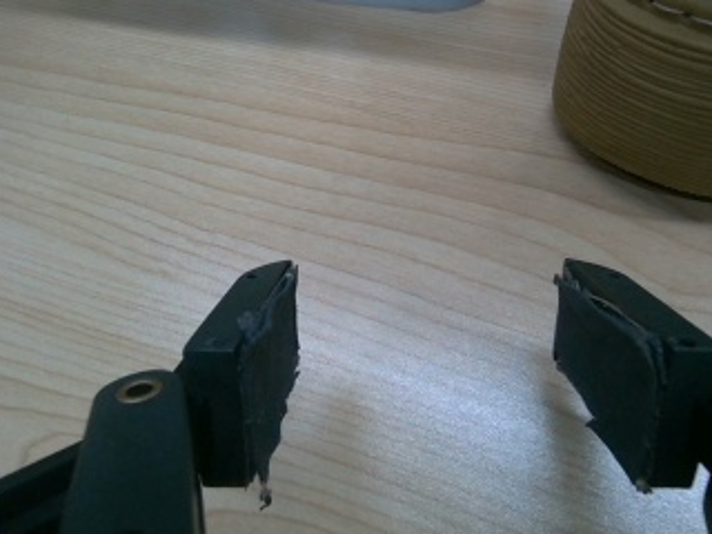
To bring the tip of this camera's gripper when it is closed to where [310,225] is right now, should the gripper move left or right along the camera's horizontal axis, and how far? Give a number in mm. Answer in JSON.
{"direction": "left", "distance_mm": 30}

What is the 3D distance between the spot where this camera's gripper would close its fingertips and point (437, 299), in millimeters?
20

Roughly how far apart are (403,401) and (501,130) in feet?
0.315

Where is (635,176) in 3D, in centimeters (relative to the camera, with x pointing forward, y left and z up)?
(13.8, -8.3, 2.7)

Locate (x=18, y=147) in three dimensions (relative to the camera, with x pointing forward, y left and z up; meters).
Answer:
(0.205, 0.137, 0.049)

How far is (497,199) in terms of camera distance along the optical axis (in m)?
0.144

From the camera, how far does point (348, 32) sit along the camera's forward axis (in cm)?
20.6

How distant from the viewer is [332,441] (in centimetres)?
11.6

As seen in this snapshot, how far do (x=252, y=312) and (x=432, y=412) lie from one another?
60 mm

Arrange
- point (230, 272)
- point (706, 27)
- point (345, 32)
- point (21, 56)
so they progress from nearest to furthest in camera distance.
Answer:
point (706, 27), point (230, 272), point (345, 32), point (21, 56)

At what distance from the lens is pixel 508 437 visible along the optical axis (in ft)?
0.355

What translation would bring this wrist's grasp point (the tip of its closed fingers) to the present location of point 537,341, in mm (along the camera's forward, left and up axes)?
(7, -30, -12)

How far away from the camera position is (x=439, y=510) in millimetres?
103

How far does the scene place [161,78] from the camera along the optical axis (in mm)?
213

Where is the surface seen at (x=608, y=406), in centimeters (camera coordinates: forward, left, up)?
(7.5, -4.1, -2.2)

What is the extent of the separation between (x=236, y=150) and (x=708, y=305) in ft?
0.508

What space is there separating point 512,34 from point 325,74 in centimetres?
7.5

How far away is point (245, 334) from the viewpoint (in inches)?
2.69

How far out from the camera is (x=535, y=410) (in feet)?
0.361

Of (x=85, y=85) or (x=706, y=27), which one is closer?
(x=706, y=27)

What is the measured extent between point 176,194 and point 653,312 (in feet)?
0.496

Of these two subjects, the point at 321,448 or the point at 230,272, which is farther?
the point at 230,272

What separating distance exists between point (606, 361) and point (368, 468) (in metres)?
0.061

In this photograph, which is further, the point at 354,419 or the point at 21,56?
the point at 21,56

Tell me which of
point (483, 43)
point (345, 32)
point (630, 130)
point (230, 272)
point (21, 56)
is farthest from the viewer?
point (21, 56)

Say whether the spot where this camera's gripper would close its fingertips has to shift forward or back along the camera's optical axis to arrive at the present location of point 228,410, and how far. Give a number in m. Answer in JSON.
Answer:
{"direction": "back", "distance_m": 0.046}

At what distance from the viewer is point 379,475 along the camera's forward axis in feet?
0.360
